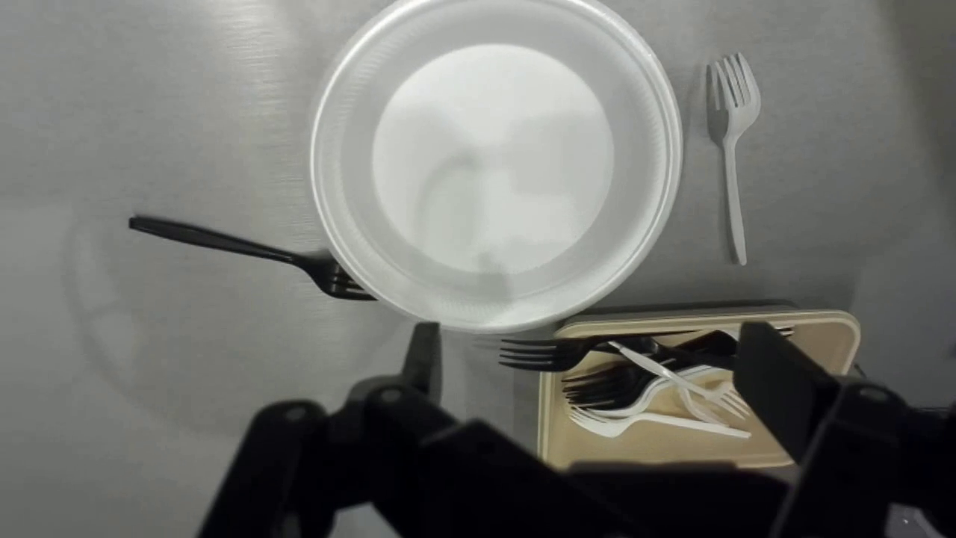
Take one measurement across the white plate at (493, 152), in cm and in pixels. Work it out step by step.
Real size ~ 22.4 cm
Opposite edges: (310, 166), (680, 166)
Size in the image = 680 - 310 = 370 px
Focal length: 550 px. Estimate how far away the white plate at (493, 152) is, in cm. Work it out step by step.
Distance = focal length * real size / size in the image = 550 * 22.4 / 370 = 33.3 cm
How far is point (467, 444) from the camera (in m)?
0.092
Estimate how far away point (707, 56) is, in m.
0.326
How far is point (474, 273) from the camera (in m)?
0.389
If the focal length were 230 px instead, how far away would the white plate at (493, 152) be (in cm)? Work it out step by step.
Distance = focal length * real size / size in the image = 230 * 22.4 / 370 = 13.9 cm
